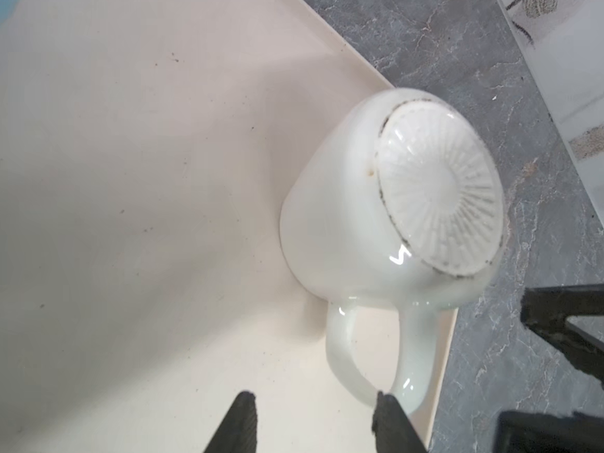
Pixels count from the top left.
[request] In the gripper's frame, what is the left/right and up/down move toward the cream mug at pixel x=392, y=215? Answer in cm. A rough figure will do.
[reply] right 3 cm, up 3 cm
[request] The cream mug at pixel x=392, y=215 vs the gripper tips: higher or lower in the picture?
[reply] higher
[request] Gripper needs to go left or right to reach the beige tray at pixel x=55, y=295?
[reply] left
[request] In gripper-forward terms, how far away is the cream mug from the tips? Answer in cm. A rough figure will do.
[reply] 4 cm
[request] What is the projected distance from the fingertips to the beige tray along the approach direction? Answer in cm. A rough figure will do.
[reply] 5 cm
